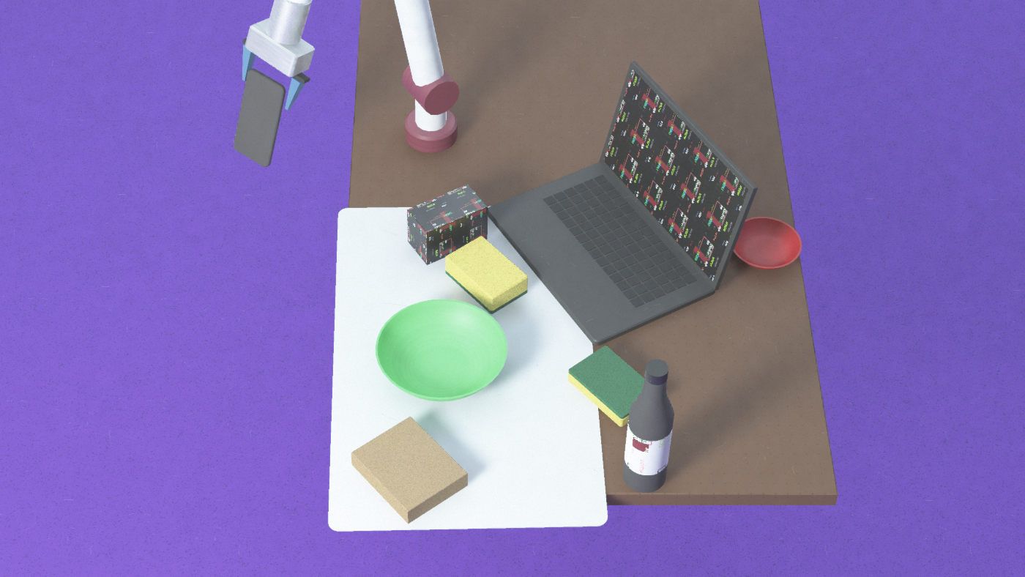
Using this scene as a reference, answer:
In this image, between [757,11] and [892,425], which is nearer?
[757,11]

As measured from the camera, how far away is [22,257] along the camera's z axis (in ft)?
13.205

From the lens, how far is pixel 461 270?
2.847 meters

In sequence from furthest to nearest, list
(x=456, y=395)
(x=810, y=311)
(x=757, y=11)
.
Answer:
(x=810, y=311) → (x=757, y=11) → (x=456, y=395)

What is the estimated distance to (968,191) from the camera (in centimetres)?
422.2

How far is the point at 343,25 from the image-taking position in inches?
179.51

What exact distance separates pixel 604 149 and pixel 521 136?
153 mm

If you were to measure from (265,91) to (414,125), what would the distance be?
1.045 feet

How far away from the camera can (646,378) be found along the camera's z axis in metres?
2.477

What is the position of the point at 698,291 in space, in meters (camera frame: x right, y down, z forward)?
(0.279, 0.004, 2.862)

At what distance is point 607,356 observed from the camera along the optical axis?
108.46 inches

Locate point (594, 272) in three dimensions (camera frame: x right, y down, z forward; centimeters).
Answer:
(12.4, -2.5, 288.4)

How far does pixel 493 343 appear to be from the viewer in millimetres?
2764

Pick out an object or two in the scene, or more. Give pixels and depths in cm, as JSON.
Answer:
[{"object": "box", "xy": [446, 223], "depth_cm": 286.3}, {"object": "sponge", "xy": [486, 274], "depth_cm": 284.1}]

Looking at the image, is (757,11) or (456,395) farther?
(757,11)

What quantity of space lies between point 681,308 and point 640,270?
0.292 feet

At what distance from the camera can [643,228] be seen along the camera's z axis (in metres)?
2.949

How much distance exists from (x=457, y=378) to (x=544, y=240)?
0.300m
